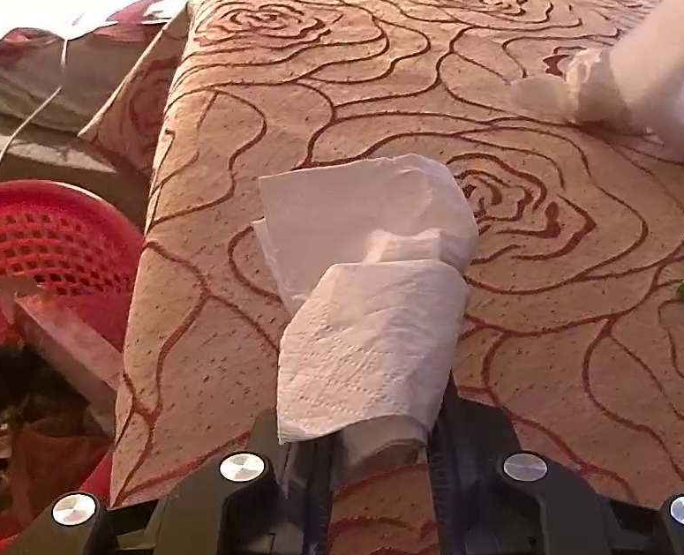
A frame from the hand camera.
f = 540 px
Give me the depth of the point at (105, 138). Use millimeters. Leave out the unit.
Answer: 379
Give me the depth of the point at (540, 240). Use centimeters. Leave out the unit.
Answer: 18.4
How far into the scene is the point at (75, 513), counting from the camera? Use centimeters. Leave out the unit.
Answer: 6.9
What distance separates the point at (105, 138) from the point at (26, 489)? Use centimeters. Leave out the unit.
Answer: 26.0
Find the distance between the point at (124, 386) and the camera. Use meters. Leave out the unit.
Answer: 0.148
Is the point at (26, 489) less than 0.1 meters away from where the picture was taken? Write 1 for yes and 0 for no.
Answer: 0
